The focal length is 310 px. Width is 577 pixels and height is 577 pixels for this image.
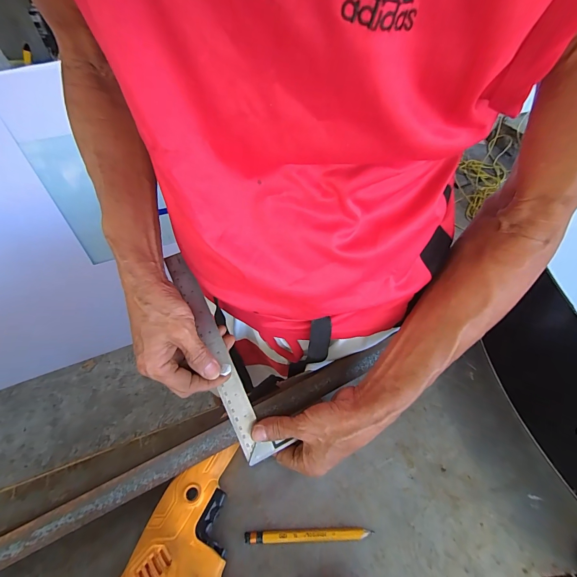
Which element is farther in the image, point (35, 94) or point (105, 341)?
point (105, 341)

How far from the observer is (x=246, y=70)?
0.166 meters

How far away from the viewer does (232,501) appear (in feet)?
1.136

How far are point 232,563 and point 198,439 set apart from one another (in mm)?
121

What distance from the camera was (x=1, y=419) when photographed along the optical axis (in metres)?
1.119

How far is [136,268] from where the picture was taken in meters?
0.306

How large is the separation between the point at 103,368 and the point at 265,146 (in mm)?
1345

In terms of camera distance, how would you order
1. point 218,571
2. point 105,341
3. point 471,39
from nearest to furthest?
point 471,39
point 218,571
point 105,341

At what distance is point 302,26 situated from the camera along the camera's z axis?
0.134 meters

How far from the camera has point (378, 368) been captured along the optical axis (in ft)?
1.060

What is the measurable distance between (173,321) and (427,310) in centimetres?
24.8

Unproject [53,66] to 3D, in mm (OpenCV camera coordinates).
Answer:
(-707, -666, 942)

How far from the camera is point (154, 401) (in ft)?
3.881

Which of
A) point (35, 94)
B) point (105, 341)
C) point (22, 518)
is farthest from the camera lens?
point (105, 341)

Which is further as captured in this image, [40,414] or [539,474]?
[40,414]

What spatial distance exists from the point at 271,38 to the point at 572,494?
1.662 feet

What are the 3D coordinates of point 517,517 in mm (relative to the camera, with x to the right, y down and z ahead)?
(245, 245, 336)

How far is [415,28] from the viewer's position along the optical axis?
0.135m

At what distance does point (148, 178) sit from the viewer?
339 mm

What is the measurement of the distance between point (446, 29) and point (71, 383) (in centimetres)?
149.1

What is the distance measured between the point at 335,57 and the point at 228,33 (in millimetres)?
56

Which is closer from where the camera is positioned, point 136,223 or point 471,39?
point 471,39

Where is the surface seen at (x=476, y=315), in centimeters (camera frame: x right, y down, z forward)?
(17.1, 2.4, 28.5)
